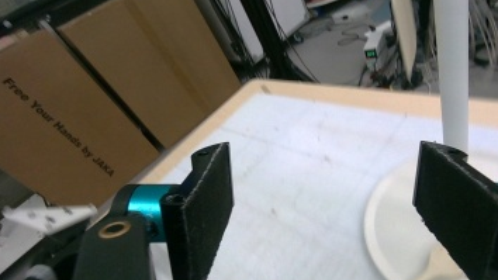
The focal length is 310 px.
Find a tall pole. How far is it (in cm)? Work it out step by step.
Location: (452, 61)
Edge pixels: (438, 67), (467, 67)
Apparent size = 467 - 438 = 29 px
Real size ~ 1.9 cm
Distance = focal length * real size / apparent size = 310 * 1.9 / 29 = 20.3 cm
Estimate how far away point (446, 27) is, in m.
0.194
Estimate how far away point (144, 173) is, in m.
1.969
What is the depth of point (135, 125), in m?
1.922
